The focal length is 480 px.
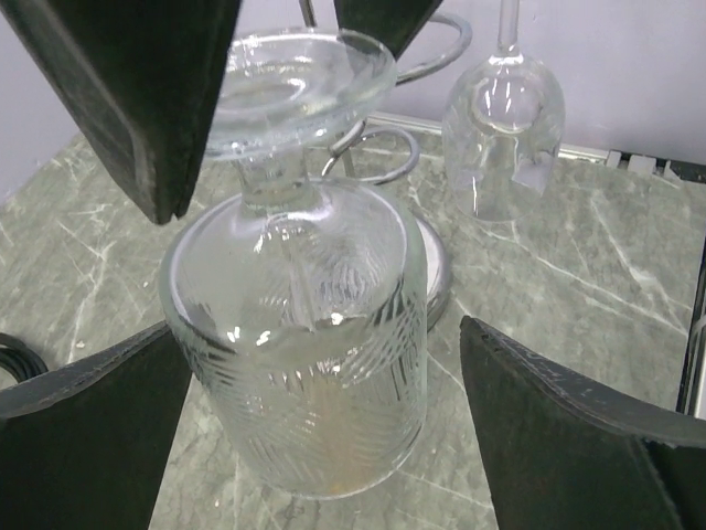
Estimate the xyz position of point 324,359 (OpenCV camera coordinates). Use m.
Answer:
(-0.006, 0.021, 0.104)

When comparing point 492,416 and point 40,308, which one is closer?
point 492,416

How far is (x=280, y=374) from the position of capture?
4.10 inches

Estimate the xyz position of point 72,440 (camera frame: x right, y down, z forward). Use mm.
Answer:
(-49, 30, 81)

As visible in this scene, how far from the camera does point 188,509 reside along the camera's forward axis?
325mm

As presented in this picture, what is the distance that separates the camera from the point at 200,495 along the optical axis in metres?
0.33

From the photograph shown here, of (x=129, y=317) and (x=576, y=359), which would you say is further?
(x=129, y=317)

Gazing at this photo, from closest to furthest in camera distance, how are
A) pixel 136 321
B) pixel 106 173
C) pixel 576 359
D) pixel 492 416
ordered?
pixel 492 416 < pixel 576 359 < pixel 136 321 < pixel 106 173

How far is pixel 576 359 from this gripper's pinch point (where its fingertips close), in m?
0.25

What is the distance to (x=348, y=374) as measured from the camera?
0.11m

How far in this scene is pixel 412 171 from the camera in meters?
0.47

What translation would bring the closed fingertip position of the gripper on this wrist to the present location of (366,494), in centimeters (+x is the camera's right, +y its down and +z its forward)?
(1.7, 13.2, 16.1)

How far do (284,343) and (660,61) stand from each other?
44.8 centimetres

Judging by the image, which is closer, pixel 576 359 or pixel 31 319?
pixel 576 359

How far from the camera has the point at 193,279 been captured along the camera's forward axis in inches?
4.22

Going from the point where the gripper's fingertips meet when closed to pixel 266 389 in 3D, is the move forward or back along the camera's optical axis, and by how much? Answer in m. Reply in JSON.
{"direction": "back", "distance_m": 0.042}

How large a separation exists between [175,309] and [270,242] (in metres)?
0.03

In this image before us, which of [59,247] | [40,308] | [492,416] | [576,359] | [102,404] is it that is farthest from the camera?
[59,247]

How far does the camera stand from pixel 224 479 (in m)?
0.33

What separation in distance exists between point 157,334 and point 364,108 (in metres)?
0.08

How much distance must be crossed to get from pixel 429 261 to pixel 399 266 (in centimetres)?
28.7

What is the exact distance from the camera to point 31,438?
0.232 feet

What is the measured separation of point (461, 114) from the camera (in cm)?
27.8

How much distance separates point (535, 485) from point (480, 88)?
22.2cm

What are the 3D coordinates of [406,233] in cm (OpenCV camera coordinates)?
(1.3, -0.7, 11.3)

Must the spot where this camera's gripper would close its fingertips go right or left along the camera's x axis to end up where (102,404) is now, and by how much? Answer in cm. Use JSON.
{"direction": "left", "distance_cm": 4.1}
